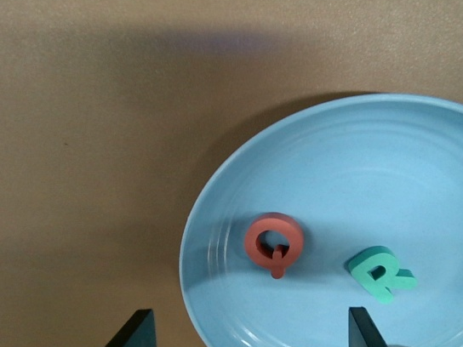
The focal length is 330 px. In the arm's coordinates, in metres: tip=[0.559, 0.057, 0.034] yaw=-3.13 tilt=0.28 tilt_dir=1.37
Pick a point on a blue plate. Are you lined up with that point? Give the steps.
Blue plate: pixel (420, 176)
Spot straight below the gripper: (258, 273)
Error right in the image ~ 0.084 m
Error up in the image ~ 0.061 m
Image right, in the arm's axes = (cos(yaw), sin(yaw)) = (cos(-3.13), sin(-3.13)) = (-1.000, -0.012)
Image up, in the arm's axes = (-sin(yaw), cos(yaw)) = (0.012, -1.000)
Move = error right * image right + error up * image up = 0.084 * (-1.000, -0.012) + 0.061 * (0.012, -1.000) = (-0.083, -0.062) m
Goal = tip + move = (0.559, 0.057) + (-0.083, -0.062) = (0.476, -0.005) m
Distance to move = sqrt((-0.083)**2 + (-0.062)**2) = 0.104 m
Lined up (within 0.02 m)? 0.104 >= 0.02, so no
